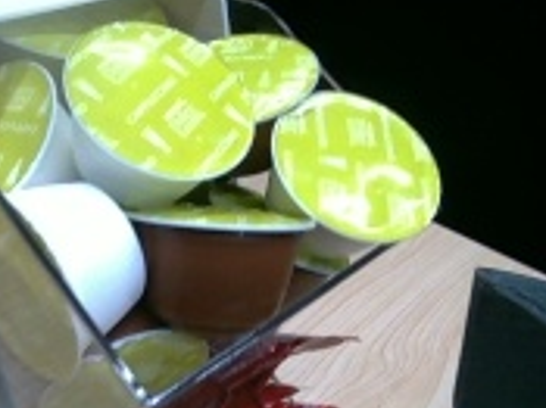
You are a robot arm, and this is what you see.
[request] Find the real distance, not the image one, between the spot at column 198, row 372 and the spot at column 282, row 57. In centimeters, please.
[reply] 11.7 cm.
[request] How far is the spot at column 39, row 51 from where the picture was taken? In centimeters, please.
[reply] 19.6 cm.
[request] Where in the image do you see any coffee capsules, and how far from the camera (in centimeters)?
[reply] column 160, row 104, 17.7 cm
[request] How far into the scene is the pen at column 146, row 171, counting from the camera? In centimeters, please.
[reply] No pen in view, so I can't say.
